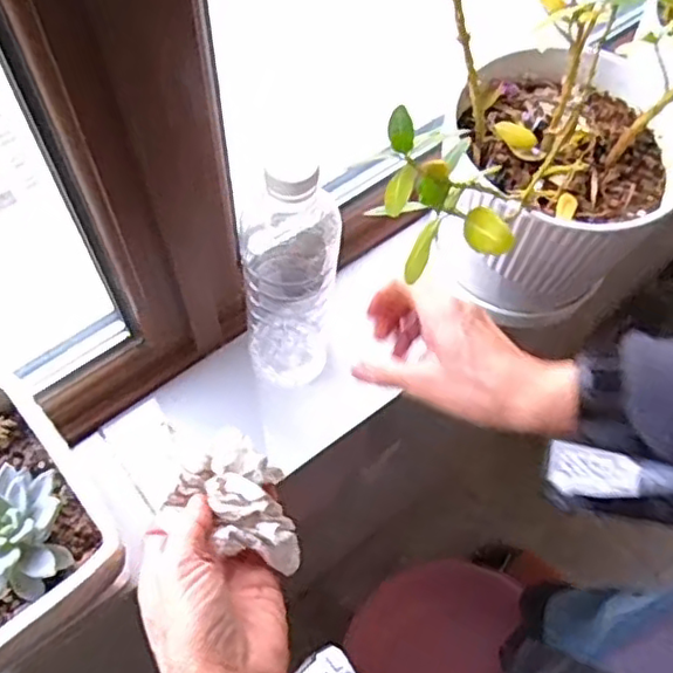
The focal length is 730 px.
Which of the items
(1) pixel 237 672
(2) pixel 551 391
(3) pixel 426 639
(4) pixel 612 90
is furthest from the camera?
(3) pixel 426 639

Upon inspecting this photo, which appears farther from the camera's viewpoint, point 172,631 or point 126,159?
point 126,159

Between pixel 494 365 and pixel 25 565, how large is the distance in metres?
0.289

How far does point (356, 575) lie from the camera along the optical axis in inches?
49.47

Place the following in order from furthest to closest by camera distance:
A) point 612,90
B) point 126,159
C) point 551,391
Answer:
point 612,90
point 551,391
point 126,159

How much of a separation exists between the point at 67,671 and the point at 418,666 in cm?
56.9

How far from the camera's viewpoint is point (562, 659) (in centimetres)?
43.7

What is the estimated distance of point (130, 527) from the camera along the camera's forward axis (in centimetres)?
53.1

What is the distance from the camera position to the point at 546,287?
1.861 ft

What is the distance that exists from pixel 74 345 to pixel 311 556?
0.807m

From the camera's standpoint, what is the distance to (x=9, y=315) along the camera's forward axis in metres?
0.682

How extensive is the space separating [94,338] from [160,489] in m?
0.126

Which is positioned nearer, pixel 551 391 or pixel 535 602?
pixel 551 391

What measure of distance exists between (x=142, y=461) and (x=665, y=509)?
1.199 ft

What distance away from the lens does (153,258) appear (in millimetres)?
462

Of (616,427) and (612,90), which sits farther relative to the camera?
(612,90)

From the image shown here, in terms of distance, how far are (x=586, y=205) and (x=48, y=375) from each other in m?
0.418

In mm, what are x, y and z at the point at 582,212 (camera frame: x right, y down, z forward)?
(181, -92, 543)

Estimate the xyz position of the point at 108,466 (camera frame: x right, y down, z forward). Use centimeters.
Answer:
(-17.3, 9.8, 54.7)

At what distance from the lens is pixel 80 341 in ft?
1.754

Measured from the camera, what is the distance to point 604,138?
0.561 m

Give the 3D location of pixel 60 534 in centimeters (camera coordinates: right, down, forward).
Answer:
(-16.5, 11.8, 43.2)

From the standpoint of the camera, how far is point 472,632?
1141 mm
